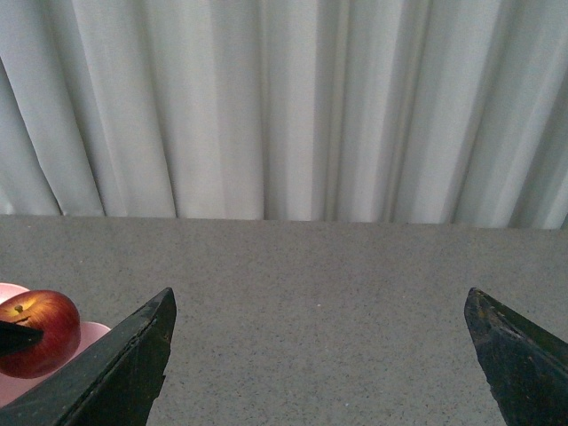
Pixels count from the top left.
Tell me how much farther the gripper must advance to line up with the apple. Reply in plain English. Around 13.4 centimetres to go.
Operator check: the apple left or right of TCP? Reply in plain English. Easy: left.
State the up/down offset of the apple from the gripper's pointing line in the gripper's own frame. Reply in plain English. Looks like 14.1 centimetres down.
